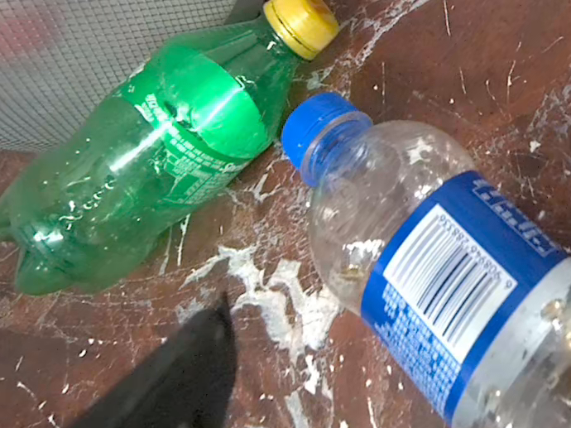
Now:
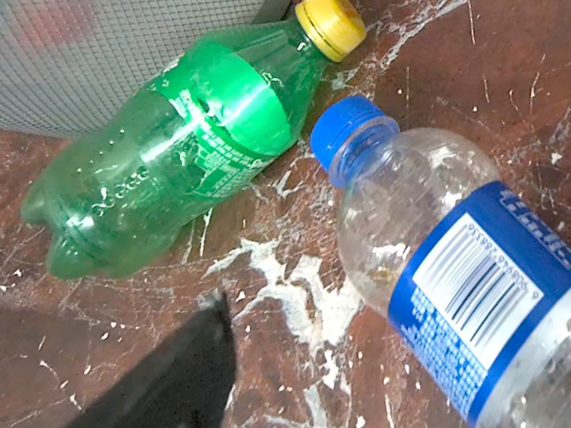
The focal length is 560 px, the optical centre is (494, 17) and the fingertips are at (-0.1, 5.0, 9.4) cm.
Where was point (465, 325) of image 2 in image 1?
[437, 319]
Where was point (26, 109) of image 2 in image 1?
out of view
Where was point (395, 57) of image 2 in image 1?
[370, 53]
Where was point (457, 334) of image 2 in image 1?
[430, 328]
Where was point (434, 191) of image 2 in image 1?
[406, 184]
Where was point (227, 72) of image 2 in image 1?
[196, 74]
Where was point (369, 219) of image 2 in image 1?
[339, 217]
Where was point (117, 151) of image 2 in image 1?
[84, 161]
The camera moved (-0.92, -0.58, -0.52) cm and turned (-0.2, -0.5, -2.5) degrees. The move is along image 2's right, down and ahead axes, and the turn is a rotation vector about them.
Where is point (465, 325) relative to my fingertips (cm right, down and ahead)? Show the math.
Match in image 1: (437, 319)
Lens distortion: small
Without the rotation = (437, 319) rotated by (0.2, 0.5, 2.5) degrees = (429, 314)
Parallax in x = 429 - 465 = -36 px
Pixels from centre = 429 - 494 = -65 px
Depth = (focal length * move right - pixels from centre * move ahead) / parallax = (560 * (-0.92) - (-65) * (-0.52)) / (-36) = (-515.2 - 33.8) / (-36) = -549 / (-36) = 15.2 cm
Right of the camera: about -0.8 cm
Down from the camera: about 7.8 cm
Offset = (right, down, depth) - fingertips = (-0.8, 7.8, 15.2) - (-0.1, 5.0, 9.4) = (-0.7, 2.8, 5.8) cm
If I closed now, would that point be between the fingertips? no
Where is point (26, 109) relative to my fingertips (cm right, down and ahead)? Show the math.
Match in image 1: out of view, so can't triangulate
Estimated depth: about 25.1 cm
Right of the camera: about -21.0 cm
Down from the camera: about 3.9 cm
Offset = (right, down, depth) - fingertips = (-21.0, 3.9, 25.1) - (-0.1, 5.0, 9.4) = (-20.9, -1.1, 15.7) cm
If I closed now, would that point be between the fingertips? no
